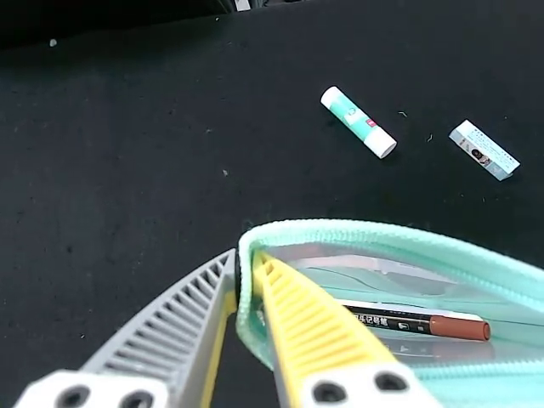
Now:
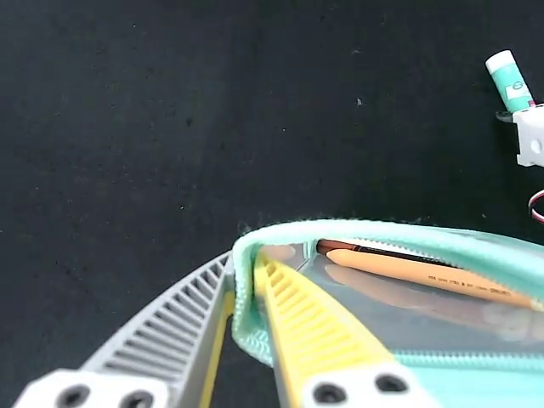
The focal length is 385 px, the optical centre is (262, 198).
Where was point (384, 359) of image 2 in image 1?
on the gripper
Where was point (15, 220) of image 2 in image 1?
out of view
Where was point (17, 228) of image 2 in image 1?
out of view
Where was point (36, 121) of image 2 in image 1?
out of view
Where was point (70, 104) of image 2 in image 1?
out of view
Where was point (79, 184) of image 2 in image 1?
out of view
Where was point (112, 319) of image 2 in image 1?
out of view
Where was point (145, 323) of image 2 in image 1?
on the gripper
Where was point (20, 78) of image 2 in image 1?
out of view
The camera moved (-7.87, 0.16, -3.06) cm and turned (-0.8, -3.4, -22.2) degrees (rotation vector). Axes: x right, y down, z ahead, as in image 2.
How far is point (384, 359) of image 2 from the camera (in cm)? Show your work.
In image 1: it moves with the camera, so can't triangulate
Depth by eye ≈ 8.2 cm
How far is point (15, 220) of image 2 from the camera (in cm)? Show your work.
In image 1: out of view, so can't triangulate
Depth by eye ≈ 31.5 cm
